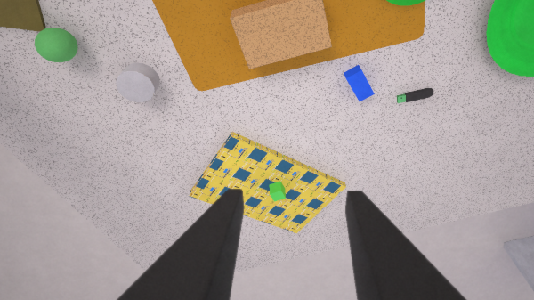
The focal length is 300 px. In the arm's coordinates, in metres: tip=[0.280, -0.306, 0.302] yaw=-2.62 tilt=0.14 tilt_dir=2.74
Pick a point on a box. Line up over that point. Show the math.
Box: at (282, 28)
Spot straight below the gripper: (276, 11)
Error right in the image ≈ 0.007 m
Error up in the image ≈ -0.019 m
Image right, in the arm's axes = (cos(yaw), sin(yaw)) = (cos(-2.62), sin(-2.62)) = (-0.867, -0.498)
Image up, in the arm's axes = (-sin(yaw), cos(yaw)) = (0.498, -0.867)
Move = error right · image right + error up · image up = 0.007 · (-0.867, -0.498) + (-0.019) · (0.498, -0.867) = (-0.016, 0.013) m
Target = tip + move = (0.280, -0.306) + (-0.016, 0.013) = (0.264, -0.293) m
Length of the move = √((-0.016)² + 0.013²) = 0.021 m
Already lined up (within 0.02 m)? 0.021 ≥ 0.02, so no
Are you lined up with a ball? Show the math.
Ball: at (56, 44)
Spot straight below the gripper: (276, 11)
Error right in the image ≈ -0.245 m
Error up in the image ≈ -0.031 m
Image right, in the arm's axes = (cos(yaw), sin(yaw)) = (cos(-2.62), sin(-2.62)) = (-0.867, -0.498)
Image up, in the arm's axes = (-sin(yaw), cos(yaw)) = (0.498, -0.867)
Move = error right · image right + error up · image up = -0.245 · (-0.867, -0.498) + (-0.031) · (0.498, -0.867) = (0.197, 0.149) m
Target = tip + move = (0.280, -0.306) + (0.197, 0.149) = (0.477, -0.157) m
Length of the move = √(0.197² + 0.149²) = 0.247 m
Lined up (within 0.02 m)? 0.247 ≥ 0.02, so no
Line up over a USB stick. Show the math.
USB stick: at (415, 95)
Spot straight below the gripper: (276, 11)
Error right in the image ≈ 0.200 m
Error up in the image ≈ -0.133 m
Image right, in the arm's axes = (cos(yaw), sin(yaw)) = (cos(-2.62), sin(-2.62)) = (-0.867, -0.498)
Image up, in the arm's axes = (-sin(yaw), cos(yaw)) = (0.498, -0.867)
Move = error right · image right + error up · image up = 0.200 · (-0.867, -0.498) + (-0.133) · (0.498, -0.867) = (-0.240, 0.016) m
Target = tip + move = (0.280, -0.306) + (-0.240, 0.016) = (0.040, -0.290) m
Length of the move = √((-0.240)² + 0.016²) = 0.241 m
Already lined up (within 0.02 m)? 0.241 ≥ 0.02, so no
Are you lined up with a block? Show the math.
Block: at (359, 83)
Spot straight below the gripper: (276, 11)
Error right in the image ≈ 0.111 m
Error up in the image ≈ -0.104 m
Image right, in the arm's axes = (cos(yaw), sin(yaw)) = (cos(-2.62), sin(-2.62)) = (-0.867, -0.498)
Image up, in the arm's axes = (-sin(yaw), cos(yaw)) = (0.498, -0.867)
Move = error right · image right + error up · image up = 0.111 · (-0.867, -0.498) + (-0.104) · (0.498, -0.867) = (-0.148, 0.035) m
Target = tip + move = (0.280, -0.306) + (-0.148, 0.035) = (0.132, -0.271) m
Length of the move = √((-0.148)² + 0.035²) = 0.152 m
Lined up (within 0.02 m)? 0.152 ≥ 0.02, so no
